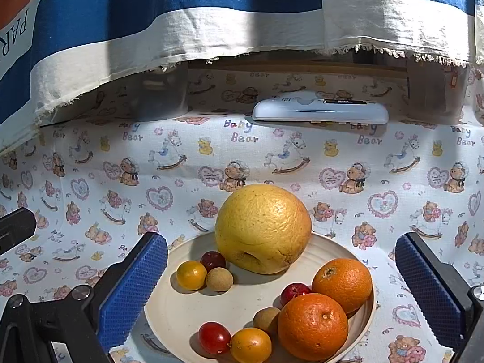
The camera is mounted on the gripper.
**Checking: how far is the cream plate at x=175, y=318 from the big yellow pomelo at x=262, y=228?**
roughly 110 mm

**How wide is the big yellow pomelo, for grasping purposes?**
roughly 85 mm

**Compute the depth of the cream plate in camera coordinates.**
roughly 186 mm

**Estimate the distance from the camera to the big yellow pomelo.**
roughly 222 mm

